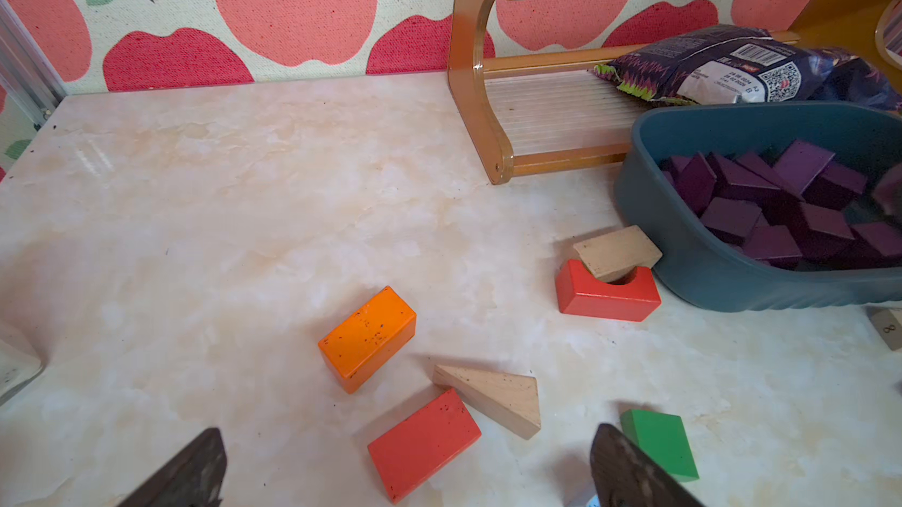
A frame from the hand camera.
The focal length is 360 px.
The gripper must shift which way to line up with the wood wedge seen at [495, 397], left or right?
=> Right.
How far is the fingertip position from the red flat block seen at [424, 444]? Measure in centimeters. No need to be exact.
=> ~12 centimeters.
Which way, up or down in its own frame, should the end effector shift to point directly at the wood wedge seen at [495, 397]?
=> Down.
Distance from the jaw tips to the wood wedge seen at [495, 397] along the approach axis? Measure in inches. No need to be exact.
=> ~3 inches.
